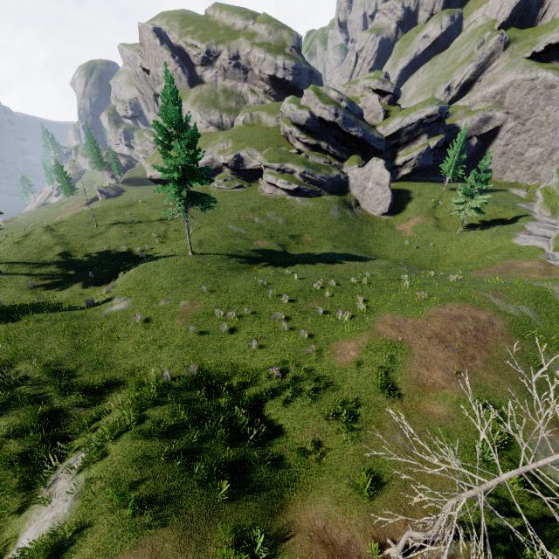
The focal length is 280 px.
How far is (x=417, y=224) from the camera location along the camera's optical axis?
4466 centimetres

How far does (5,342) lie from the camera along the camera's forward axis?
16297mm

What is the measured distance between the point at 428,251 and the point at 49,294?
141ft

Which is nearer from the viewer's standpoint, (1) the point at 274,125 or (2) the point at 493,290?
(2) the point at 493,290

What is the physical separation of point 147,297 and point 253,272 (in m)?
10.0

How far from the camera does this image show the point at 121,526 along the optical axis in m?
8.25

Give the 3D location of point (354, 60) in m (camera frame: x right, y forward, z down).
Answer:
(20.84, 78.00, -61.06)

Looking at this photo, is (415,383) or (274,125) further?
(274,125)

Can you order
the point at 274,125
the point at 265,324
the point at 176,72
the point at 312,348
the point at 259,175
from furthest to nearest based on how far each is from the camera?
the point at 176,72
the point at 274,125
the point at 259,175
the point at 265,324
the point at 312,348

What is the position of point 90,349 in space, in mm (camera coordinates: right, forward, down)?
(-11174, 16516, 4155)

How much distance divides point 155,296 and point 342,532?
58.9 ft

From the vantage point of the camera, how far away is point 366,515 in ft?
29.2

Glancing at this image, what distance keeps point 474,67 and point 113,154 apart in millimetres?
83792

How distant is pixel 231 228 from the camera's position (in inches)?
1435

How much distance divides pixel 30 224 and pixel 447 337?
8509 centimetres

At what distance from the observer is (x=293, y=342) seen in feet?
55.7

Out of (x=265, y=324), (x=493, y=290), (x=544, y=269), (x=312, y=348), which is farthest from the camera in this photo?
(x=544, y=269)

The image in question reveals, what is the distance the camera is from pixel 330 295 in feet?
74.2

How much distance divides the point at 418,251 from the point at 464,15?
76.3 meters

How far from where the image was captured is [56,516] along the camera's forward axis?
28.2ft

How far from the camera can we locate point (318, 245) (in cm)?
3700

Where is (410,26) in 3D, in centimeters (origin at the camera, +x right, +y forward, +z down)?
(3589, 7681, -6949)

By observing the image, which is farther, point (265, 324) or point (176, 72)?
point (176, 72)
